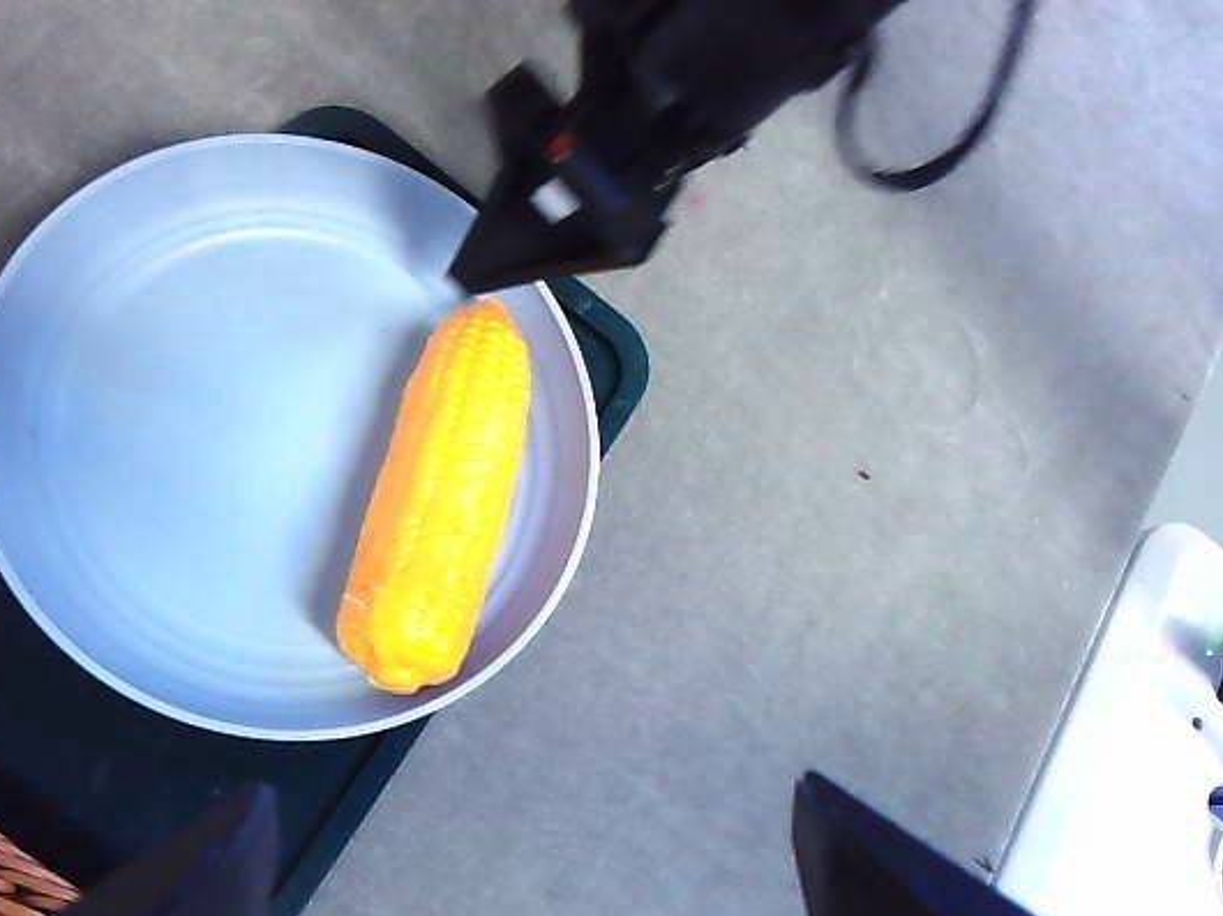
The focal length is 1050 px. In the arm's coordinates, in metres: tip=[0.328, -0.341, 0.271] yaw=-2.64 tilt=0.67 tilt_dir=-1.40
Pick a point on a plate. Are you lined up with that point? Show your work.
Plate: at (130, 418)
Going straight down, the gripper lands at: (368, 834)
Error right in the picture ≈ -0.084 m
Error up in the picture ≈ 0.134 m
Picture right, in the arm's axes = (cos(yaw), sin(yaw)) = (cos(-2.64), sin(-2.64)) = (-0.877, -0.481)
Picture up, in the arm's axes = (-sin(yaw), cos(yaw)) = (0.481, -0.877)
Move = error right * picture right + error up * picture up = -0.084 * (-0.877, -0.481) + 0.134 * (0.481, -0.877) = (0.138, -0.077) m
New position = tip + move = (0.328, -0.341) + (0.138, -0.077) = (0.466, -0.418) m
Length of the move = sqrt(0.138^2 + (-0.077)^2) = 0.158 m
Lined up (within 0.02 m)? 0.158 >= 0.02, so no
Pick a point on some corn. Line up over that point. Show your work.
Corn: at (444, 494)
Going straight down, the gripper lands at: (368, 834)
Error right in the picture ≈ 0.016 m
Error up in the picture ≈ 0.104 m
Picture right, in the arm's axes = (cos(yaw), sin(yaw)) = (cos(-2.64), sin(-2.64)) = (-0.877, -0.481)
Picture up, in the arm's axes = (-sin(yaw), cos(yaw)) = (0.481, -0.877)
Move = error right * picture right + error up * picture up = 0.016 * (-0.877, -0.481) + 0.104 * (0.481, -0.877) = (0.036, -0.099) m
New position = tip + move = (0.328, -0.341) + (0.036, -0.099) = (0.364, -0.440) m
Length of the move = sqrt(0.036^2 + (-0.099)^2) = 0.105 m
Lined up before moving (within 0.02 m)? 0.105 >= 0.02, so no
